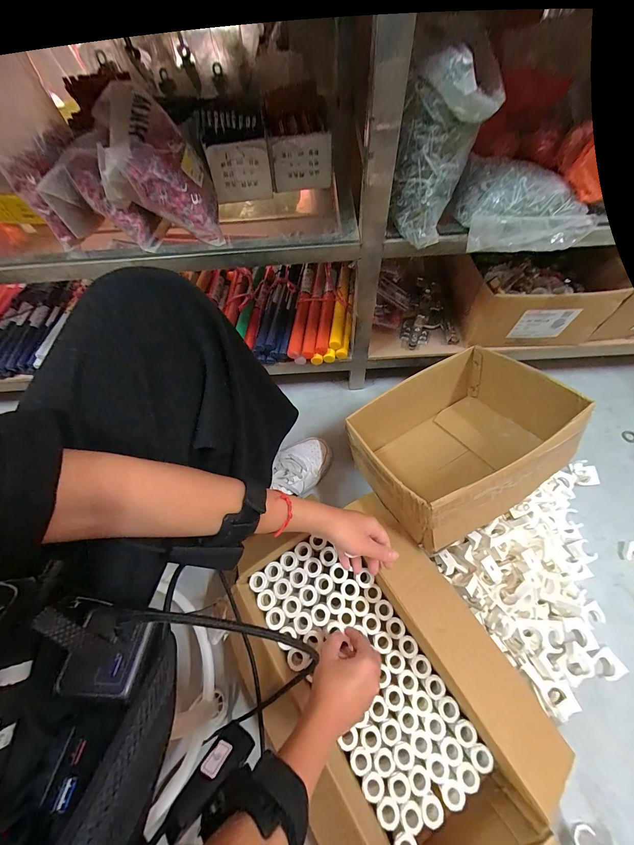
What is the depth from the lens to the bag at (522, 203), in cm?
38.1
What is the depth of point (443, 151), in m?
0.293
